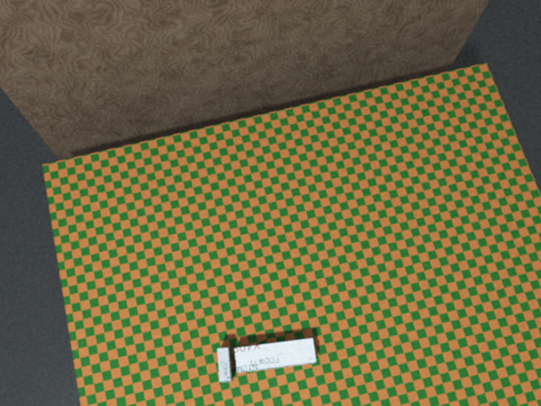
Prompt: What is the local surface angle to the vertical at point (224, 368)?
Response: 89°

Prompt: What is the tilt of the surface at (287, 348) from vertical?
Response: 90°

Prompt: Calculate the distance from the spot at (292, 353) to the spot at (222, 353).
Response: 10.9 centimetres

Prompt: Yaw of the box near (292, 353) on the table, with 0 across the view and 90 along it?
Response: 7°

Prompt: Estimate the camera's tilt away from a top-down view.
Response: 18°

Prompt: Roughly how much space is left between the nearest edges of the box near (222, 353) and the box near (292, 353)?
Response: 0.9 centimetres

